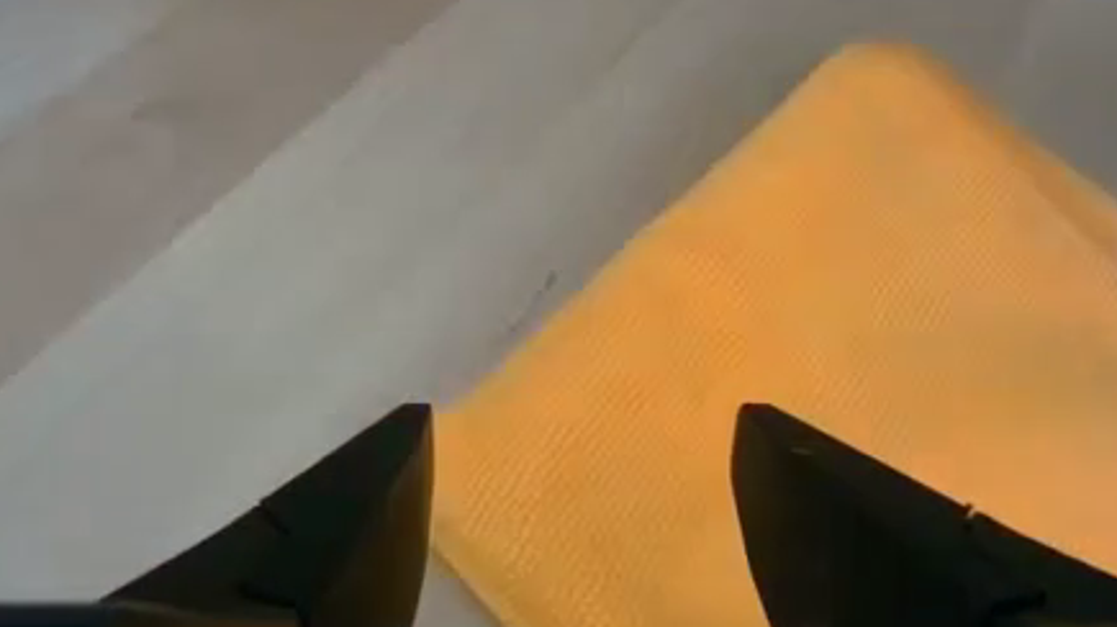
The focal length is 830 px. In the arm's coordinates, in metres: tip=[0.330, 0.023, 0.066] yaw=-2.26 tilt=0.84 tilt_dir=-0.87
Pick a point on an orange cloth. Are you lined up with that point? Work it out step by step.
Orange cloth: pixel (892, 278)
Going straight down, the gripper lands at: (488, 556)
Gap right in the picture ≈ 0.102 m
Gap up in the picture ≈ 0.071 m
Picture right, in the arm's axes = (cos(yaw), sin(yaw)) = (cos(-2.26), sin(-2.26)) = (-0.636, -0.772)
Picture up, in the arm's axes = (-sin(yaw), cos(yaw)) = (0.772, -0.636)
Move = gap right × picture right + gap up × picture up = 0.102 × (-0.636, -0.772) + 0.071 × (0.772, -0.636) = (-0.010, -0.124) m
Goal = tip + move = (0.330, 0.023) + (-0.010, -0.124) = (0.320, -0.101) m
Length of the move = √((-0.010)² + (-0.124)²) = 0.124 m
Lined up (within 0.02 m)? 0.124 ≥ 0.02, so no
